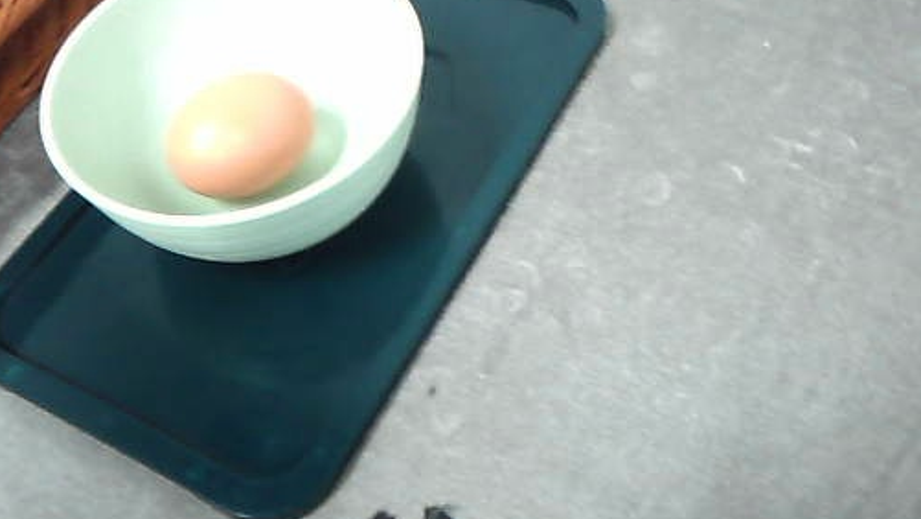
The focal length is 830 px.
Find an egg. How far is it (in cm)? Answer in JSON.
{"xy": [241, 133], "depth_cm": 30.0}
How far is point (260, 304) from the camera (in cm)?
31.0
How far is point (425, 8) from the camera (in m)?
0.38
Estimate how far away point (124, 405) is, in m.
0.30
